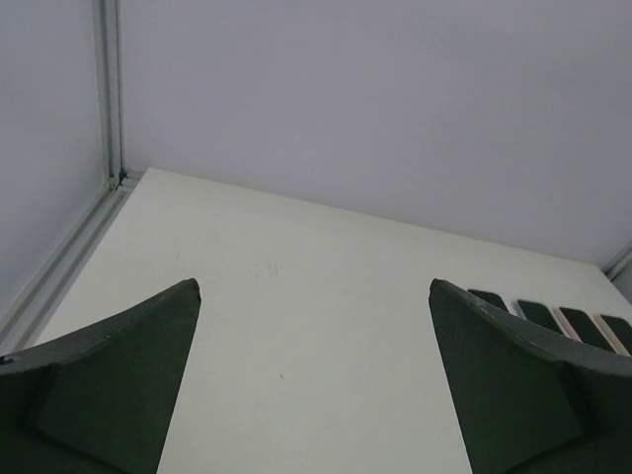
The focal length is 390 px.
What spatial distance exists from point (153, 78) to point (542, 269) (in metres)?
0.907

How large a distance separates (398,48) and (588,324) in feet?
2.089

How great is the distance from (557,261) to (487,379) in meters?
1.000

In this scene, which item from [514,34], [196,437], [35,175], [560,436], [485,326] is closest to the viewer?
[560,436]

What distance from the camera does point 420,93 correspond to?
0.703 m

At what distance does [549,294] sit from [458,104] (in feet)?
1.457

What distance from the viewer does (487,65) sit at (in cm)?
67.5

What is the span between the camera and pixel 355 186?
0.822 meters

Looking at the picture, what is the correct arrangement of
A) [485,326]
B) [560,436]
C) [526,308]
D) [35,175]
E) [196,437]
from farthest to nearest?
[526,308] > [35,175] > [196,437] > [485,326] > [560,436]

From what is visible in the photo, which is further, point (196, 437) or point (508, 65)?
point (508, 65)

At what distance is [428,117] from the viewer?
2.396ft

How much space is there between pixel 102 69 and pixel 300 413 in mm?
618

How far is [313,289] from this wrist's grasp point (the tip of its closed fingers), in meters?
0.490

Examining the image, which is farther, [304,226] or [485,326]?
[304,226]

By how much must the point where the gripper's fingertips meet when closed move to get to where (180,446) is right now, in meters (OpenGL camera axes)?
(-0.144, -0.197, -0.254)

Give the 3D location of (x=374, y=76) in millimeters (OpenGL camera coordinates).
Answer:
(100, 294, -682)

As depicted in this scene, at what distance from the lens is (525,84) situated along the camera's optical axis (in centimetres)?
69.6

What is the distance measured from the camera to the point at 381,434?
0.474 metres

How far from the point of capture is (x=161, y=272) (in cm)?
57.8

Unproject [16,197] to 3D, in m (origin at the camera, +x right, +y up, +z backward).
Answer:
(-0.377, 0.056, -0.478)

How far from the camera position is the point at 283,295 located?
1.997 feet

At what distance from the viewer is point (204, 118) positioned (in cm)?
72.3

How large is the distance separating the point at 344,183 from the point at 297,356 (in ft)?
1.348

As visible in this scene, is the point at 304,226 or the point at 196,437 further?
the point at 304,226

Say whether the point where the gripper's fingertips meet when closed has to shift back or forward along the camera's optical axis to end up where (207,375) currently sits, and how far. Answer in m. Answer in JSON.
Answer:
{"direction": "forward", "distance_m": 0.323}

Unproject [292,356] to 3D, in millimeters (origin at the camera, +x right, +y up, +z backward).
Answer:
(-35, -155, -527)

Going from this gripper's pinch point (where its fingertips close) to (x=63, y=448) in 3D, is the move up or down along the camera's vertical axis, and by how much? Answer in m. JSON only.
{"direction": "down", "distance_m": 0.021}
